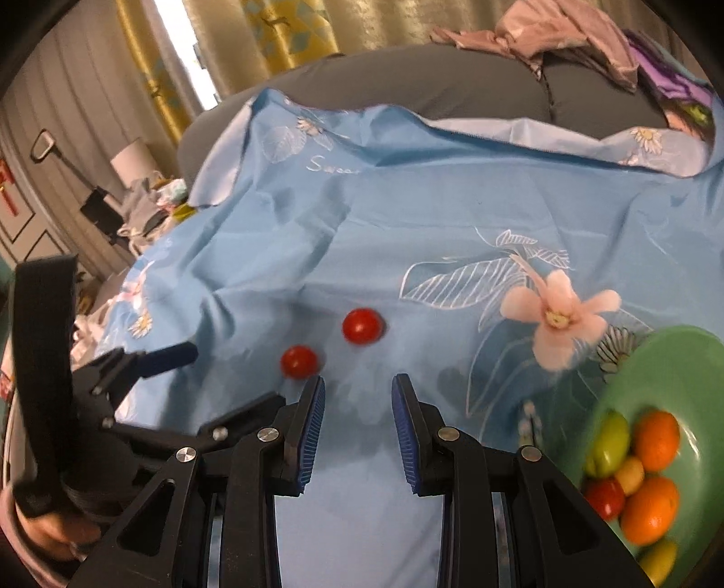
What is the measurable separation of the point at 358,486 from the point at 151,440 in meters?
0.13

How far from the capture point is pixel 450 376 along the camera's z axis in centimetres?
18.3

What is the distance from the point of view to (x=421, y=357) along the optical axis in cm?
19.8

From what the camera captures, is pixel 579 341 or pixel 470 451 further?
pixel 579 341

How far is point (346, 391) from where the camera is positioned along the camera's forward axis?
19.9cm

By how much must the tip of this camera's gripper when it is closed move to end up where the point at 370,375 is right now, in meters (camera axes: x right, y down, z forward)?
(0.006, 0.011, 0.072)

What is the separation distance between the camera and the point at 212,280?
11.94 inches

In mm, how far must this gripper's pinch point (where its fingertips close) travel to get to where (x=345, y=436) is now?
71

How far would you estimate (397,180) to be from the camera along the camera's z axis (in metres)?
0.36

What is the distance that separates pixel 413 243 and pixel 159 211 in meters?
0.64

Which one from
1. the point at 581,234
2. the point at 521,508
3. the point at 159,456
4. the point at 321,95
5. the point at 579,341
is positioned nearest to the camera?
the point at 521,508

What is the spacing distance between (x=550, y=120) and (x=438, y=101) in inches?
7.42

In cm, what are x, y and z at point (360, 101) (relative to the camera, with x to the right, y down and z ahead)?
(0.0, -32.1, 34.1)

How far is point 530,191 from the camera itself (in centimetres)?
27.0

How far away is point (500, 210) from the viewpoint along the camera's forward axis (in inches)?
10.50

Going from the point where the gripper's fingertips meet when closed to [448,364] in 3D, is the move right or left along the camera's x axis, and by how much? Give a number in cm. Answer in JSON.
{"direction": "right", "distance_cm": 6.1}

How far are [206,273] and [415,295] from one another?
0.27 metres

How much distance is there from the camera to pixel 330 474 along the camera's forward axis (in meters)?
0.16

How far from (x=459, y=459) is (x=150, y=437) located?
0.374 feet

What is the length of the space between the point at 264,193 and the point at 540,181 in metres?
0.40

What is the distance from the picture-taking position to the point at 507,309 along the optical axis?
168 millimetres

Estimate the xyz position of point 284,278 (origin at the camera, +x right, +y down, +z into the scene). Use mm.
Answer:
(-68, -29, 242)

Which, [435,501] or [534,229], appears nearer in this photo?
[435,501]

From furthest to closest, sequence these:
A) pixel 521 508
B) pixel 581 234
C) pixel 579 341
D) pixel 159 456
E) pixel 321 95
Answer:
pixel 321 95 > pixel 581 234 > pixel 579 341 > pixel 159 456 > pixel 521 508

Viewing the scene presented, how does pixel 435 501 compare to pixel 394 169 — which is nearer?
pixel 435 501

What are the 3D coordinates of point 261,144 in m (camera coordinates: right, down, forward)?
(-0.167, -0.281, 0.392)

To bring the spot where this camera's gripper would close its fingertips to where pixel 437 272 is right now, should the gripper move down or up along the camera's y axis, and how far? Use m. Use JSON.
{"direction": "up", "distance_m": 0.065}
